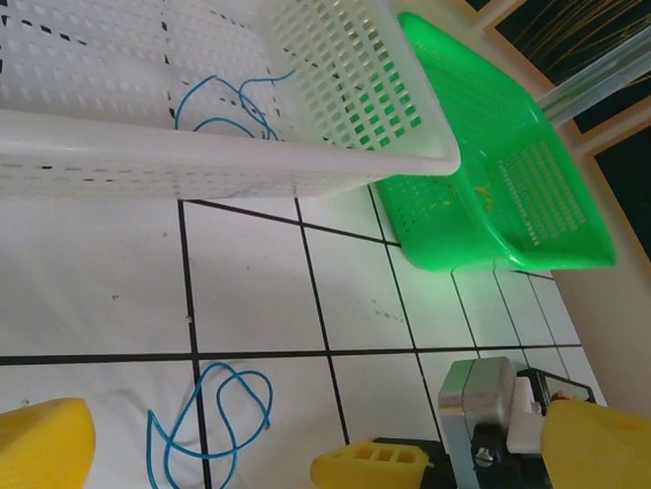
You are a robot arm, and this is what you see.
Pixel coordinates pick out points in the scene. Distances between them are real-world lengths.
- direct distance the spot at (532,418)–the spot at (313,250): 21.2 centimetres
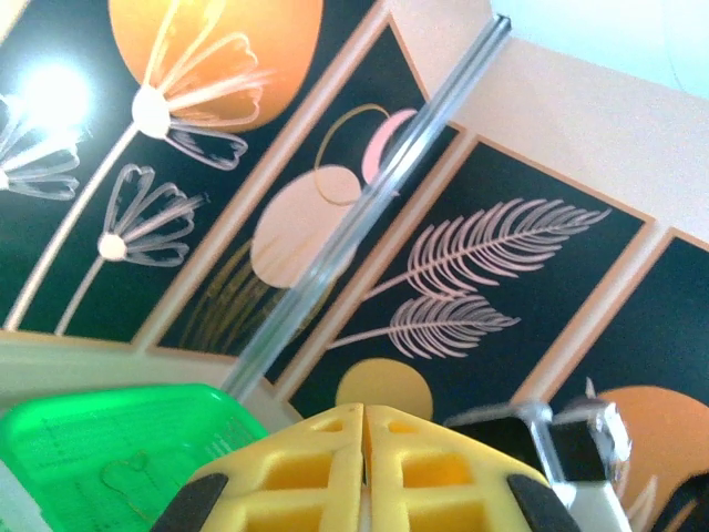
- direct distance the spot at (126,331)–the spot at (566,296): 66.2 centimetres
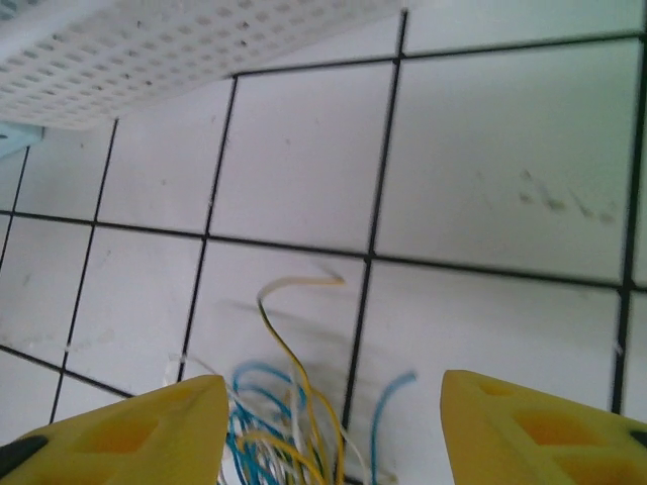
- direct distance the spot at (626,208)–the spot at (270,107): 17.5 centimetres
